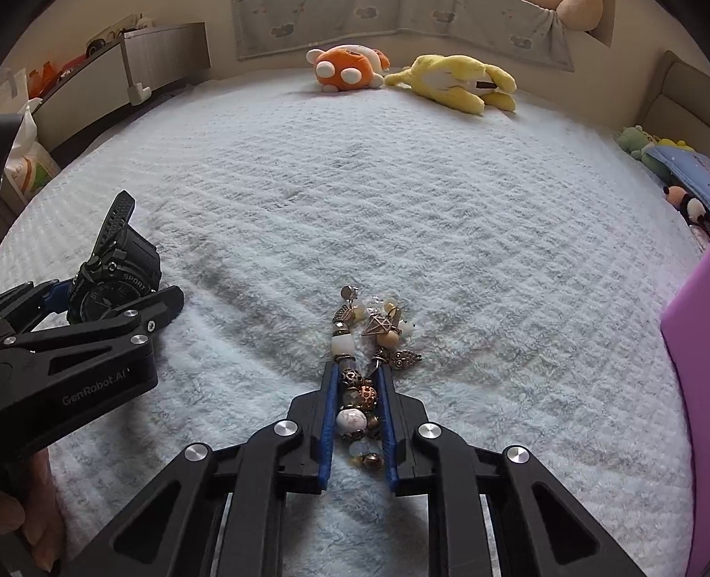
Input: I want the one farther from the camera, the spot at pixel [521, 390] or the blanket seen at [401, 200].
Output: The blanket seen at [401, 200].
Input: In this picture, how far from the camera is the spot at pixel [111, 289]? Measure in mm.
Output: Around 107 mm.
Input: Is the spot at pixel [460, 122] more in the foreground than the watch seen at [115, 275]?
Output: No.
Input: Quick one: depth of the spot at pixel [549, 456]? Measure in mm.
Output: Around 88 mm.
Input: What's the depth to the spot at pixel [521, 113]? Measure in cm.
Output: Around 46.8 cm.
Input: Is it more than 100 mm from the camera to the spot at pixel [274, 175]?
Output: Yes.
